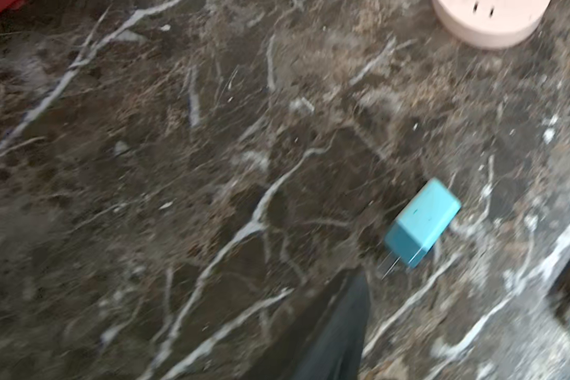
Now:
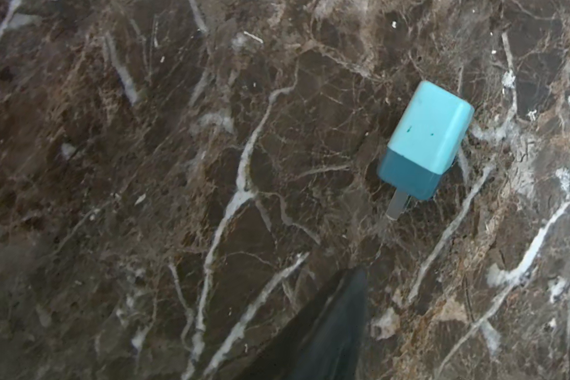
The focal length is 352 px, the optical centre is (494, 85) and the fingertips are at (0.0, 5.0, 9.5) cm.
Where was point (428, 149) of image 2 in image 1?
[424, 229]
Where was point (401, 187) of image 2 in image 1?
[397, 253]
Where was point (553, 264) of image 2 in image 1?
[485, 349]
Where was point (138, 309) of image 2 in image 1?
[122, 304]
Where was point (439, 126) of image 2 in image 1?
[436, 214]
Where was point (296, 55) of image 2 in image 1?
[336, 127]
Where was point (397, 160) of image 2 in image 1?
[400, 231]
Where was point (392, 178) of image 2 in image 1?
[393, 244]
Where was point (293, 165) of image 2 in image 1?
[305, 212]
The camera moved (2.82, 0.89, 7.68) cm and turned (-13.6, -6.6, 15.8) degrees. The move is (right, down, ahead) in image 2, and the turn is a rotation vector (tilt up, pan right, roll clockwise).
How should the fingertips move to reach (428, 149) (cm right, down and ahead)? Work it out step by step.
Match in image 1: (424, 229)
Lens distortion: small
With the camera's turn undone = (424, 229) rotated by (13.6, 6.6, -15.8) degrees = (496, 145)
Disparity in x = 496 - 428 = 68 px
Pixels from centre = 496 - 494 = 2 px
Depth = (focal length × move right - pixels from centre × move ahead) / disparity = (352 × 2.82 - 2 × 7.68) / 68 = (992.64 - 15.36) / 68 = 977.28 / 68 = 14.4 cm
Right of the camera ≈ -2.7 cm
Down from the camera ≈ 2.4 cm
Offset = (right, down, depth) - fingertips = (-2.7, 2.4, 14.4) - (0.0, 5.0, 9.5) = (-2.7, -2.6, 4.9) cm
Would the fingertips close on that exact spot? no
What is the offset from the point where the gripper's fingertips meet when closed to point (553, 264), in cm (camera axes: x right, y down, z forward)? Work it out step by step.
Match in image 1: (485, 349)
Lens distortion: small, but non-square pixels can throw off triangulation
Depth ≈ 18.8 cm
Right of the camera ≈ 3.1 cm
Down from the camera ≈ 9.0 cm
Offset = (right, down, depth) - fingertips = (3.1, 9.0, 18.8) - (0.0, 5.0, 9.5) = (3.1, 4.0, 9.3) cm
Would the fingertips close on that exact spot? no
